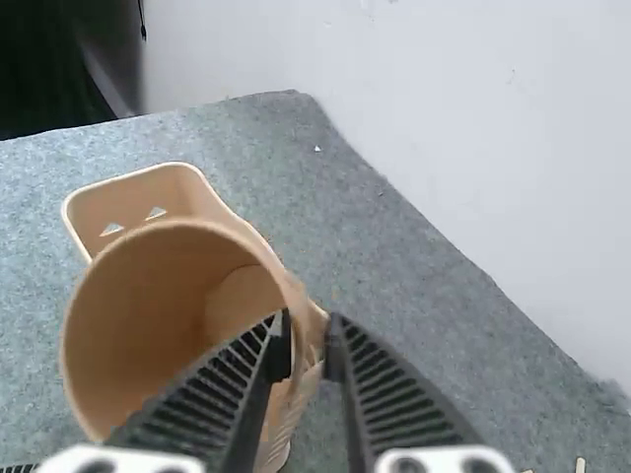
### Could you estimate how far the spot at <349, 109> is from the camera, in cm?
It's about 55.6 cm away.

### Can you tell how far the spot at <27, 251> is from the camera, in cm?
It's 38.3 cm away.

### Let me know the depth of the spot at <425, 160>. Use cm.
Approximately 48.0 cm.

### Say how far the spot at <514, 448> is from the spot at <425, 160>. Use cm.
They're about 28.4 cm apart.

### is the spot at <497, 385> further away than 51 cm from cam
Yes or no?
No.

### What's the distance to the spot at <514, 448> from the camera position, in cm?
Close to 34.6 cm.

